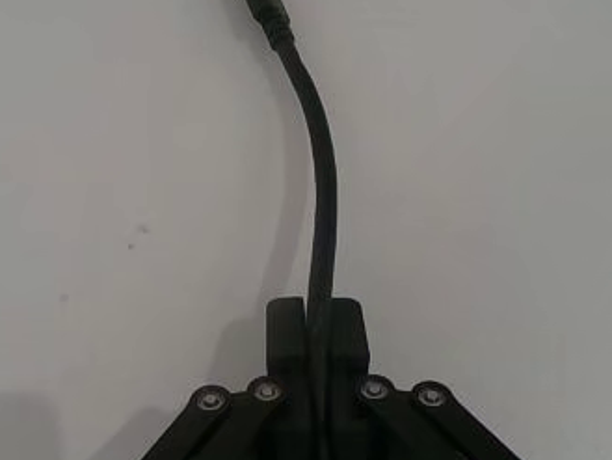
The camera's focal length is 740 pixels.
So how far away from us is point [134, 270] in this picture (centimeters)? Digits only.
17.1
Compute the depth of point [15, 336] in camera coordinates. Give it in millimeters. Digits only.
167
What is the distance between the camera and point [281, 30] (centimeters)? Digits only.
18.6
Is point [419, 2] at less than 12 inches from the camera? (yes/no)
yes
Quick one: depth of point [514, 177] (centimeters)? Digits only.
17.7
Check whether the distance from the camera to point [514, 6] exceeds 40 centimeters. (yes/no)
no
